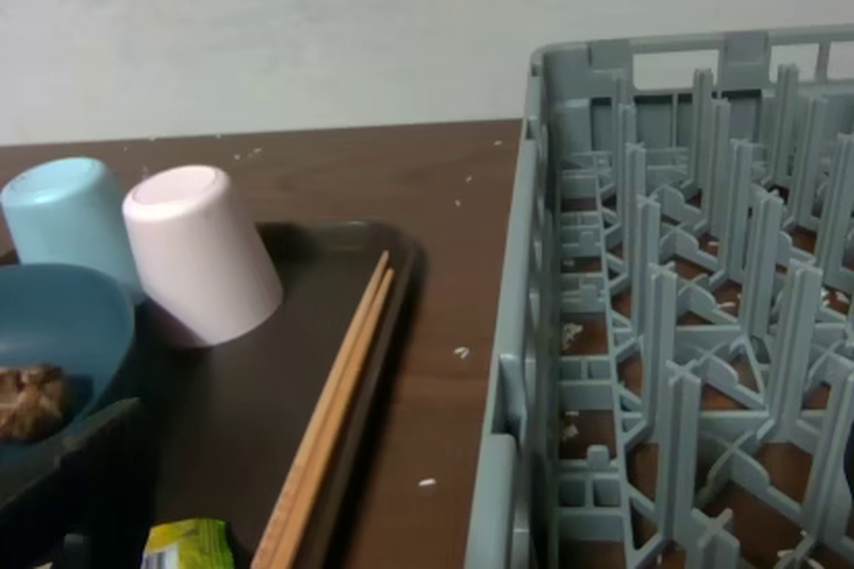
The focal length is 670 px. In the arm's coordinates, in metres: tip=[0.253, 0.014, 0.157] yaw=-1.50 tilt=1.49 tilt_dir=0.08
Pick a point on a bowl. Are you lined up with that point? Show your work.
Bowl: pixel (19, 315)
Spot straight below the gripper: below the picture
Error right in the picture: about -0.288 m
Error up in the picture: about 0.228 m
Picture right, in the arm's axes = (cos(yaw), sin(yaw)) = (cos(-1.50), sin(-1.50)) = (0.071, -0.997)
Picture up, in the arm's axes = (-sin(yaw), cos(yaw)) = (0.997, 0.071)
Move = error right * picture right + error up * picture up = -0.288 * (0.071, -0.997) + 0.228 * (0.997, 0.071) = (0.207, 0.303) m
Target = tip + move = (0.253, 0.014) + (0.207, 0.303) = (0.460, 0.317) m
Distance to move = sqrt(0.207^2 + 0.303^2) = 0.367 m
Lined up (within 0.02 m)? 0.367 >= 0.02, so no
